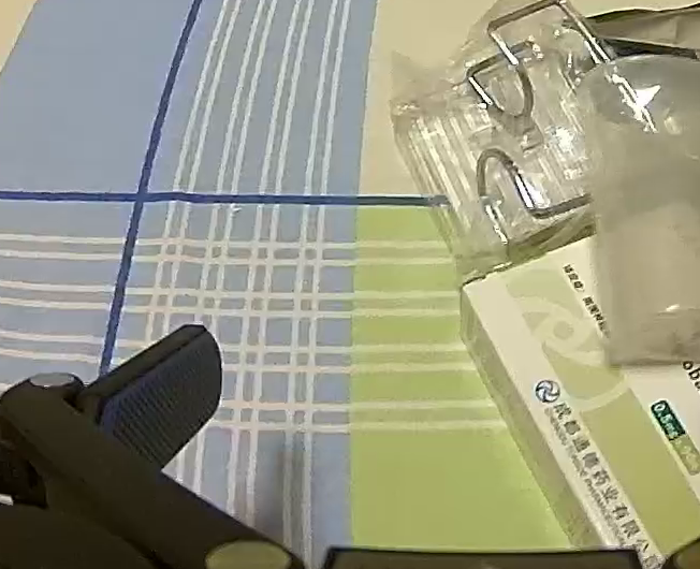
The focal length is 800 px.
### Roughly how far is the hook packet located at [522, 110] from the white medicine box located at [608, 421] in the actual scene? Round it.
0.10 meters.

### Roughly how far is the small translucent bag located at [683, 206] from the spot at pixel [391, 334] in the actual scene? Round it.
0.09 meters.

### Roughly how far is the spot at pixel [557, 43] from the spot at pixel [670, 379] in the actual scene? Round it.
0.11 meters.

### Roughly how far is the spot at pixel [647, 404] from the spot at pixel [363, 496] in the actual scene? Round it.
0.08 meters.

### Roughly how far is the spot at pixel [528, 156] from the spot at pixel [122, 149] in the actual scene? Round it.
0.14 meters.

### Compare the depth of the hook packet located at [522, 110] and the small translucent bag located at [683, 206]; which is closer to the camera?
The small translucent bag.

